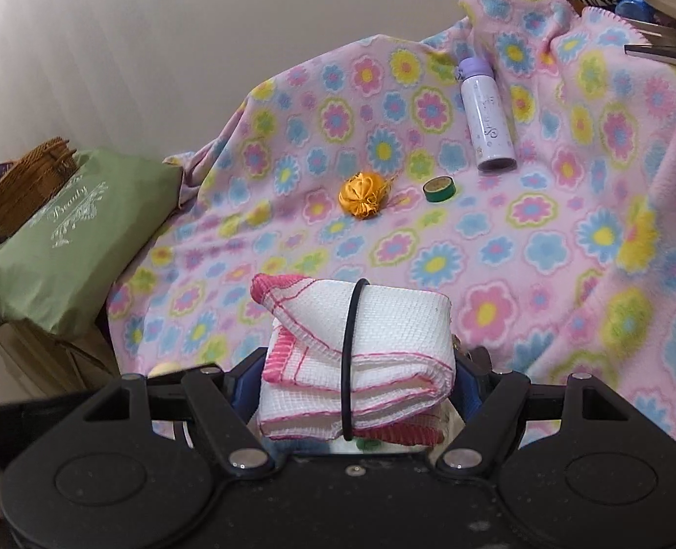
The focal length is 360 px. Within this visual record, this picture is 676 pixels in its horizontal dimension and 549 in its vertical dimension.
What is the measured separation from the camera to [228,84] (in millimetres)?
656

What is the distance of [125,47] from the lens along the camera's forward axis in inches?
24.07

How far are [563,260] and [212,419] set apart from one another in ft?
1.130

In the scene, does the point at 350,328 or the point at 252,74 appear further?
the point at 252,74

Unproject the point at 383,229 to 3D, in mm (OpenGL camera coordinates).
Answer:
(64, 64, -514)

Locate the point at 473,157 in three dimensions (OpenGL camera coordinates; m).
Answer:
(0.217, 0.187, -0.540)

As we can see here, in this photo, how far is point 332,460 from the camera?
59mm

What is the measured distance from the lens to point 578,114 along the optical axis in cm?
33.0

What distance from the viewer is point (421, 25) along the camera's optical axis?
52.7cm

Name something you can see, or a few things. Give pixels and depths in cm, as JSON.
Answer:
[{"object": "folded white towel", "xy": [356, 357], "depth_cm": 10.4}]

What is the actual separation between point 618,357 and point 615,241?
126mm

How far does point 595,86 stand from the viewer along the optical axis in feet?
0.903

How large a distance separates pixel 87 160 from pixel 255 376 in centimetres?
93.5

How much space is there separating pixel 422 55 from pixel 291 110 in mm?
254

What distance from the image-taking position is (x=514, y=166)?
497 millimetres

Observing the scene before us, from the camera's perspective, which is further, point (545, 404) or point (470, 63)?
point (470, 63)

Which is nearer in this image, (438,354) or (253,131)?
(438,354)

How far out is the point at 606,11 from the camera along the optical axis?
25.6 centimetres
